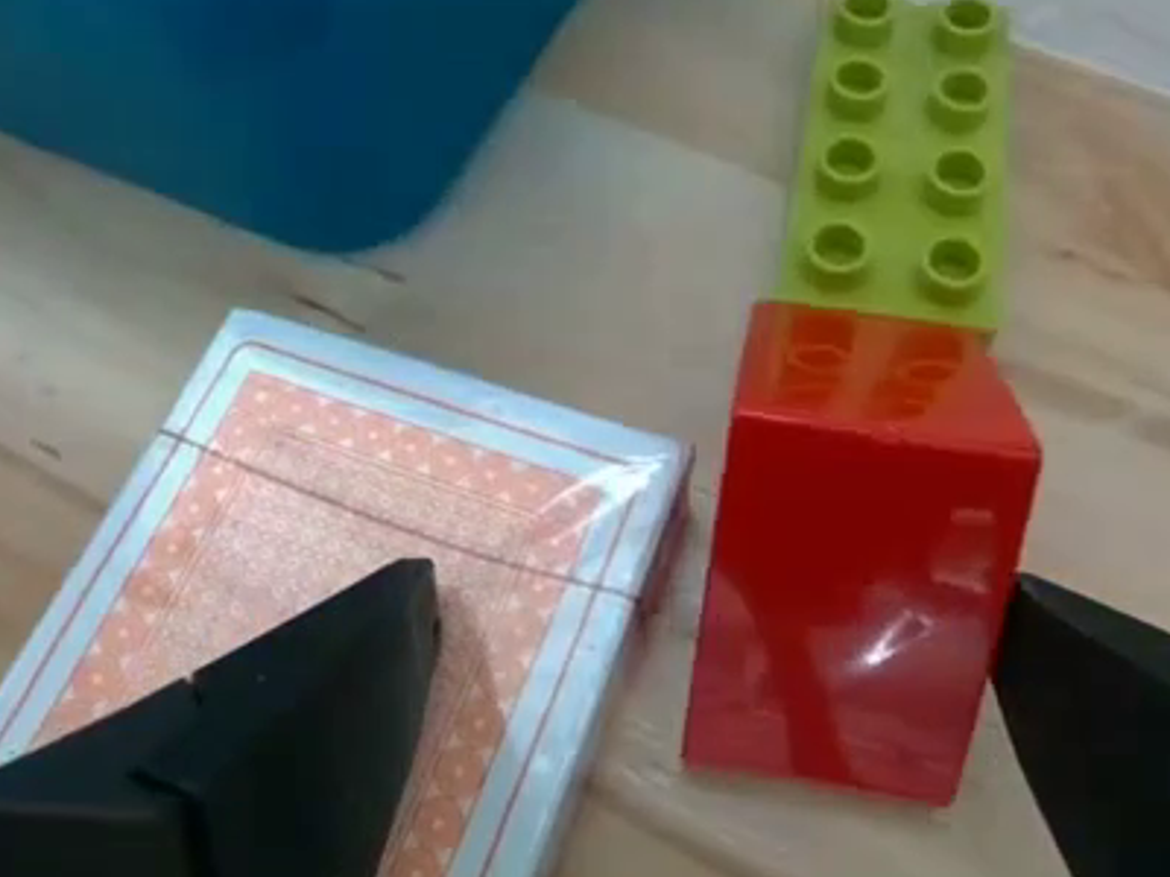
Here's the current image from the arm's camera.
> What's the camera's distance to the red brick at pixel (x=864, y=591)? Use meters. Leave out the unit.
0.10
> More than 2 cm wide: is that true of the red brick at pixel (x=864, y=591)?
yes
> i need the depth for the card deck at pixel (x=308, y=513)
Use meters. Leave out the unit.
0.12
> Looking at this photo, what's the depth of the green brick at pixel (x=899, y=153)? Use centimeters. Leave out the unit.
15
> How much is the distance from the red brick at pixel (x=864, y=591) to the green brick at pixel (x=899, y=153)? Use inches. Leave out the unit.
3
